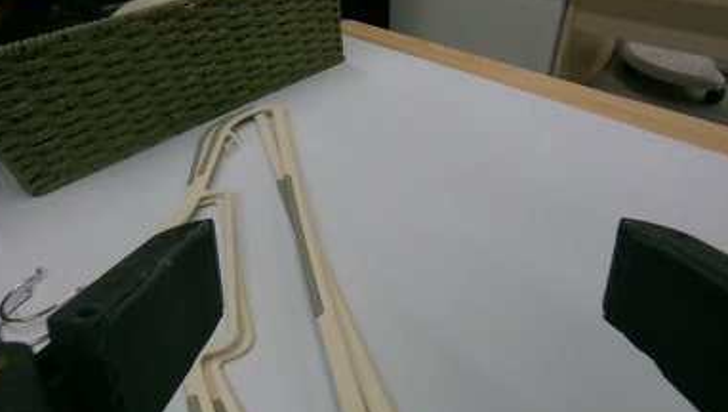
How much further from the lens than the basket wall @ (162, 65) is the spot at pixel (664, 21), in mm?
778
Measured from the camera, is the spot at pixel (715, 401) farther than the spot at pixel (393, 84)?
No
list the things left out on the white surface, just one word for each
basket, hangers
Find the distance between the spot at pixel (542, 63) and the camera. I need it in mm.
1433
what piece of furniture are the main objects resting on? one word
table
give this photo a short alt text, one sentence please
beige hangers with green strips lie beside a green woven basket on a white table.
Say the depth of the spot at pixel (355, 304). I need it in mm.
262
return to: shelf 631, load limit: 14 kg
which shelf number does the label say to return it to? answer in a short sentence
it should go back to shelf 631.
